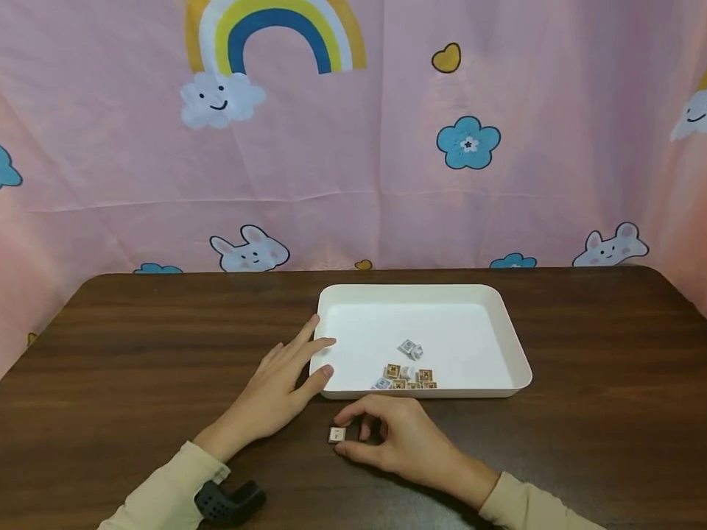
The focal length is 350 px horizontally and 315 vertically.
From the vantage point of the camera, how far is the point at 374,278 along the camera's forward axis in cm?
62.4

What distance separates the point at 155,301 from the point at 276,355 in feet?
0.83

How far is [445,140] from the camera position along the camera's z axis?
1.520 ft

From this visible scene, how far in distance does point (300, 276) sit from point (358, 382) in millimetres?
249

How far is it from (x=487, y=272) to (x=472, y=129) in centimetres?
30.3

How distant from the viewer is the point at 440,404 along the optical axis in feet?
1.39

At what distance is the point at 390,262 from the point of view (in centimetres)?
61.5

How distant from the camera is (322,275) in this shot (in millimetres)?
627

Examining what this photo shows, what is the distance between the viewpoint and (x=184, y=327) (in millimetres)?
531

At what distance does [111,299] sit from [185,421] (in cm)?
27.9

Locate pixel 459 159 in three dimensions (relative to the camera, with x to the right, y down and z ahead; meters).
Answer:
(0.148, -0.163, 0.483)

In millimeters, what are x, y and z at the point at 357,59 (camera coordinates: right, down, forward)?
(5, -254, 392)

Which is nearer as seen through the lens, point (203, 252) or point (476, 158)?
point (476, 158)

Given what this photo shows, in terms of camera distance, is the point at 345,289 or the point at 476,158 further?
the point at 345,289

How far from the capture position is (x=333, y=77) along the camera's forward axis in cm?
40.2

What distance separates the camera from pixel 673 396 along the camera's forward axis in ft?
1.39

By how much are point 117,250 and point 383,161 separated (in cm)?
46.4

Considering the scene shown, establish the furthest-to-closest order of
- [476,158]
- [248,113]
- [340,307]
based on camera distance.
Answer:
[340,307]
[476,158]
[248,113]

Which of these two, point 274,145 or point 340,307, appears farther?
point 340,307

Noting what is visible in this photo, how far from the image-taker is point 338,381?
457 millimetres

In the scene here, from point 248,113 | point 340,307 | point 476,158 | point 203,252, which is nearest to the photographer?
point 248,113

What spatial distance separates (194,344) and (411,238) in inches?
14.38

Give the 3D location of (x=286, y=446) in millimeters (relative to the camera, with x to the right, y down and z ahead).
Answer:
(-73, 222, 397)
